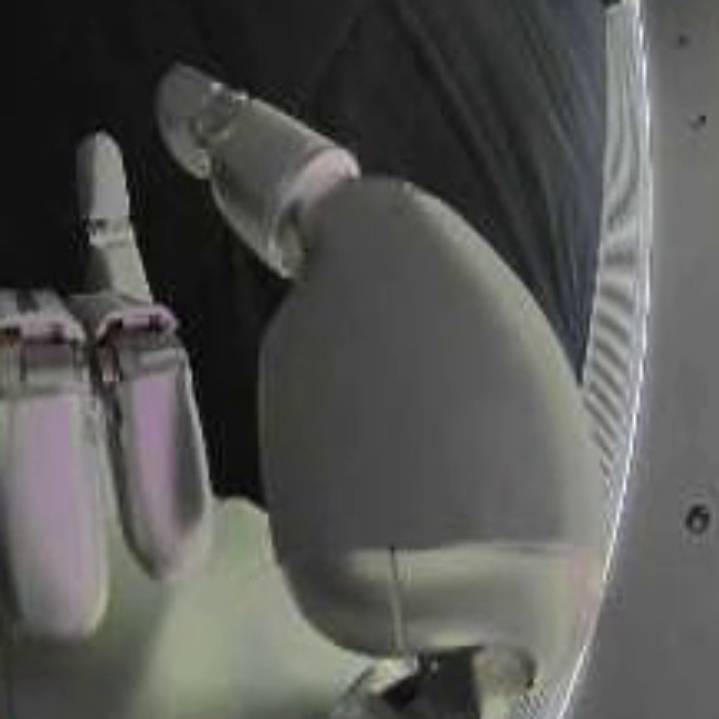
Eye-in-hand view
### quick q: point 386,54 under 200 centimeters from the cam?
Yes

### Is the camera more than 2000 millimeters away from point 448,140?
No

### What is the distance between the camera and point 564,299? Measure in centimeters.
Close to 164.2 centimeters.

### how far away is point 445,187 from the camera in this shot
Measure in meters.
1.096 meters, roughly.

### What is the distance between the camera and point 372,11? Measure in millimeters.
Estimated at 906 millimeters.

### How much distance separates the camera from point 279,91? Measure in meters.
Point 279,91 sits about 0.738 meters away.

